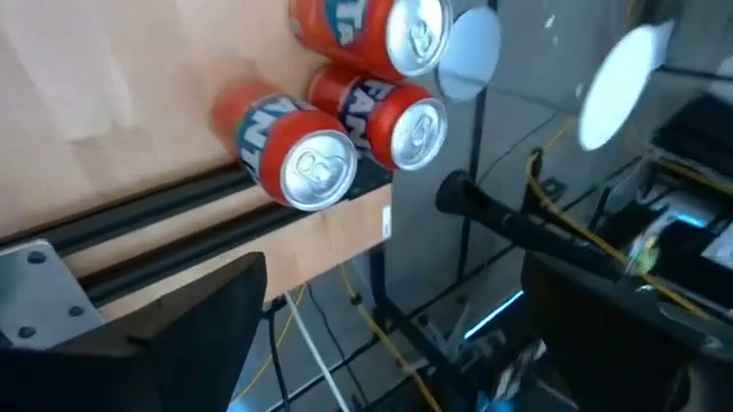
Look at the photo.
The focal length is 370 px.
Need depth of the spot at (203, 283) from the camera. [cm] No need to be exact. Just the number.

9

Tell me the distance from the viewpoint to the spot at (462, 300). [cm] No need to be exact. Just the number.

273

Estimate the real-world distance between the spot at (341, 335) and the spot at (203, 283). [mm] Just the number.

2079

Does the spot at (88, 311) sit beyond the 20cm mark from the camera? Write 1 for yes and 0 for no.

1

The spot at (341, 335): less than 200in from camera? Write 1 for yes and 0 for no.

1

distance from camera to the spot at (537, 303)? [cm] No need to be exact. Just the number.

11

